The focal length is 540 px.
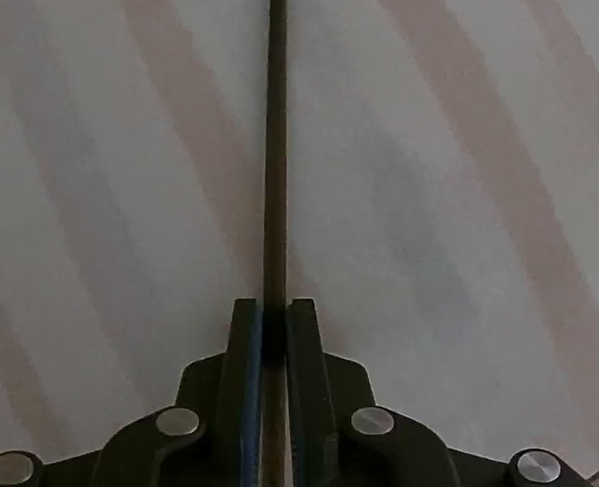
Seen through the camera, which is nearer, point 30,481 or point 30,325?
point 30,481

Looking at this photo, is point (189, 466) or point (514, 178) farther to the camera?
point (514, 178)

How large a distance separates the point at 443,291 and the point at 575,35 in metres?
0.080

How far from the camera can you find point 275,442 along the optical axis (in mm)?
125

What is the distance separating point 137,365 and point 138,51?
0.261ft

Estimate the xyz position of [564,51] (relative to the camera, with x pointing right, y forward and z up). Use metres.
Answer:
(0.073, 0.127, 0.050)

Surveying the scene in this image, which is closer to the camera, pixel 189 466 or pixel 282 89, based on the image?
pixel 189 466

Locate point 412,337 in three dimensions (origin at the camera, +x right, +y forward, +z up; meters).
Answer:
(0.027, 0.127, -0.023)

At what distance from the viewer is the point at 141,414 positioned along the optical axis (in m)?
0.128

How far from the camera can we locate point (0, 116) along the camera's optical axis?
0.418ft

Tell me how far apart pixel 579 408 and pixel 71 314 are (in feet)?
0.444

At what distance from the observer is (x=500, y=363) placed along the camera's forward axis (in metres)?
0.127

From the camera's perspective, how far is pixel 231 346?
0.102 m

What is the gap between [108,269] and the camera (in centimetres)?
12.7

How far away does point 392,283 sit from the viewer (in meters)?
0.127

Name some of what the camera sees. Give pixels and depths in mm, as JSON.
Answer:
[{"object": "dark chopstick", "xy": [276, 126], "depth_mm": 127}]

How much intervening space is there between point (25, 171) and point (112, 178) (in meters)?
0.025

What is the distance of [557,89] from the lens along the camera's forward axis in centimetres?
12.7
